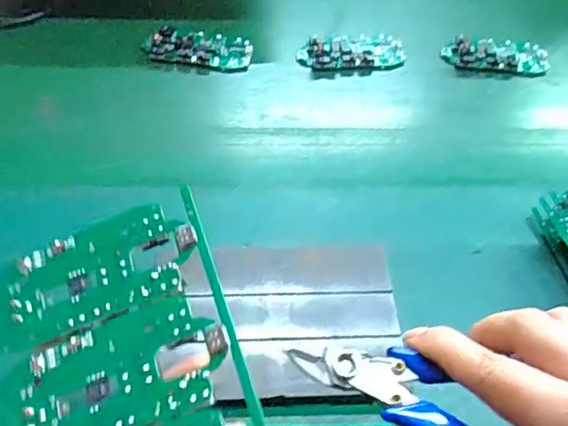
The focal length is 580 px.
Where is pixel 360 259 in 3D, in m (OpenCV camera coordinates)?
(0.051, 0.031, 0.388)

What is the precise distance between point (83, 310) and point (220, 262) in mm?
132

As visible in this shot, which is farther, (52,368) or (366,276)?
(366,276)

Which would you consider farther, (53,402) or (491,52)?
(491,52)

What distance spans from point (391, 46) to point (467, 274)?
242 millimetres

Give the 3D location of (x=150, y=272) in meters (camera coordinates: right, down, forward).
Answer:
(-0.056, 0.025, 0.245)

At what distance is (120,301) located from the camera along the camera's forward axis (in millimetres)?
242

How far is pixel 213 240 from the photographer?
1.244ft

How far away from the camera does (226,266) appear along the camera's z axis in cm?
36.6

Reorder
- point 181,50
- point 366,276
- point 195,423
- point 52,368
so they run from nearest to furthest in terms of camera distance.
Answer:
point 195,423 → point 52,368 → point 366,276 → point 181,50

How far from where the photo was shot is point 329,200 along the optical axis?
427mm

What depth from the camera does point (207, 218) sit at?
39.0 cm

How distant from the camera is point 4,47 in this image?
49.7 centimetres

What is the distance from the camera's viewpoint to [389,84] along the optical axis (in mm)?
525

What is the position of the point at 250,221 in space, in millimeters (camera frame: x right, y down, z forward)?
(-23, 6, 396)

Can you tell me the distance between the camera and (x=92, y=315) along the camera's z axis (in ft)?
0.795

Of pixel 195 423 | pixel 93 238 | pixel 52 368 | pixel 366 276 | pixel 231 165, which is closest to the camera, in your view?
pixel 195 423

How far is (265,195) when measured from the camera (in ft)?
1.364

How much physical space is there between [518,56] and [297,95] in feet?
0.695

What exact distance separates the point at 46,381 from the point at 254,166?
9.48 inches

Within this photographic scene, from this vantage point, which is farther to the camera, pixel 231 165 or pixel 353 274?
pixel 231 165

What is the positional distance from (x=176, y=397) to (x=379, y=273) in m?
0.192
